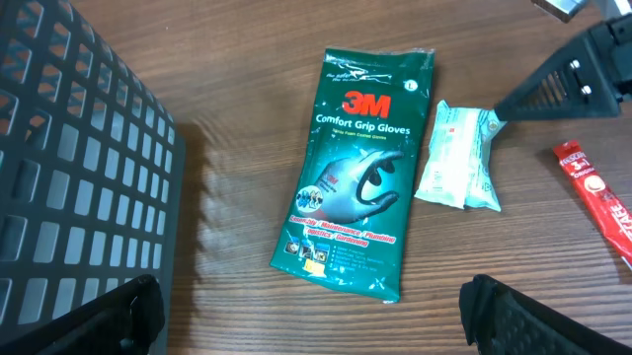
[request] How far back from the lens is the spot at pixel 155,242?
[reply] The camera is 339 mm from the spot at pixel 155,242.
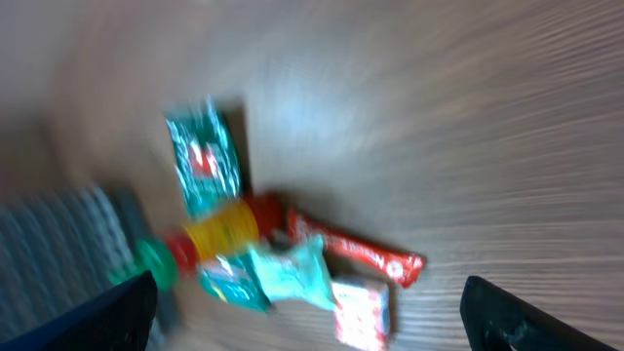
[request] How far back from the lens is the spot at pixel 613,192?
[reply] The camera is 200 mm from the spot at pixel 613,192.
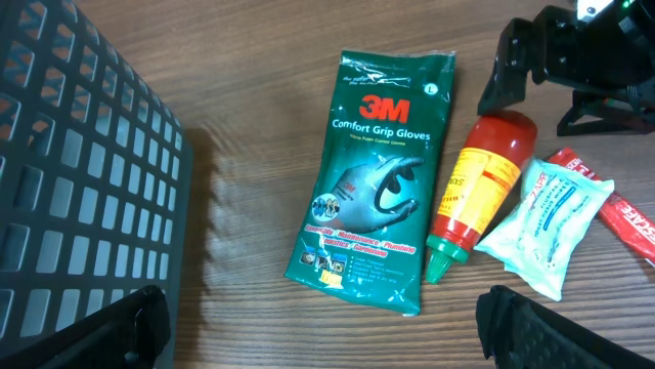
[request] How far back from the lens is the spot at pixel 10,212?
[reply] The camera is 191 mm from the spot at pixel 10,212.
